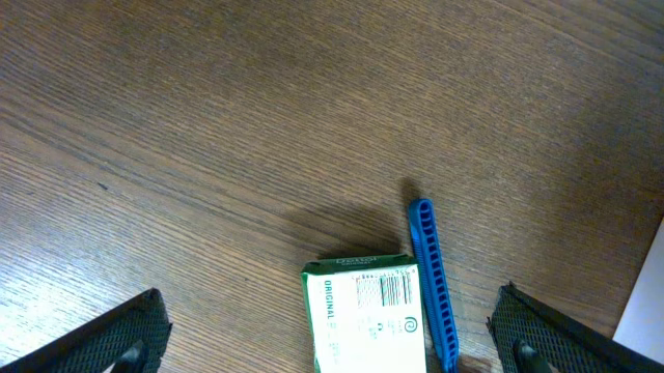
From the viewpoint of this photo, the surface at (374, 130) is 18.3 centimeters away.
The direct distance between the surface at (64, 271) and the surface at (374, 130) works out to 18.6 centimeters.
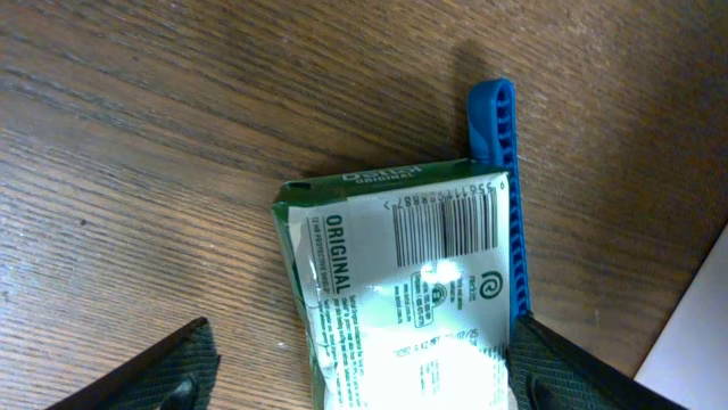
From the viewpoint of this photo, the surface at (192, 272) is 10.6 centimeters away.
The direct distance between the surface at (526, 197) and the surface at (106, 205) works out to 12.3 centimeters.
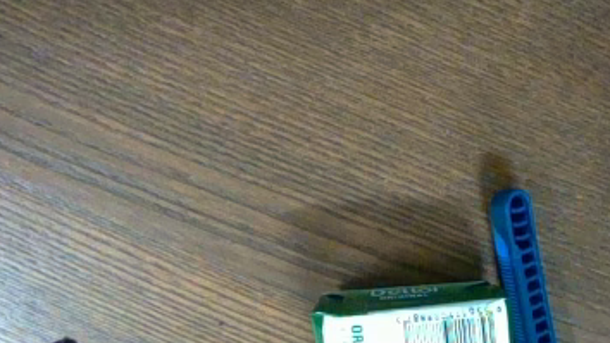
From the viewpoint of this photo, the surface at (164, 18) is 18.8 centimeters away.
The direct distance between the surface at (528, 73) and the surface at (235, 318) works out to 12.5 centimeters.
